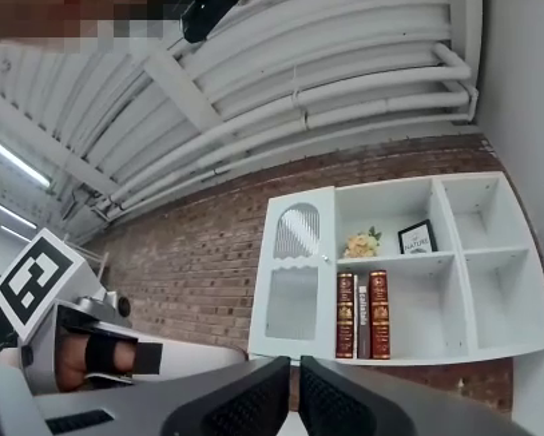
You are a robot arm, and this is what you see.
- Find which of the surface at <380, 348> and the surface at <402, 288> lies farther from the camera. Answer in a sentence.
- When the surface at <380, 348> and the surface at <402, 288> are compared by camera distance, the farther is the surface at <402, 288>.
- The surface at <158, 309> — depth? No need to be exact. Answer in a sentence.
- Looking through the camera, the surface at <158, 309> is about 142 cm away.
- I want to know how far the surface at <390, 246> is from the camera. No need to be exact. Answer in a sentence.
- The camera is separated from the surface at <390, 246> by 78 cm.
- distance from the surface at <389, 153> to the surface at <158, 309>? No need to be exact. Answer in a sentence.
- The surface at <158, 309> lies at a distance from the surface at <389, 153> of about 204 cm.
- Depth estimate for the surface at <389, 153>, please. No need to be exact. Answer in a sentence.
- The camera sees the surface at <389, 153> at a depth of 118 cm.
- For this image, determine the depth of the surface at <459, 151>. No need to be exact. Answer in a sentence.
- Seen from the camera, the surface at <459, 151> lies at a depth of 94 cm.
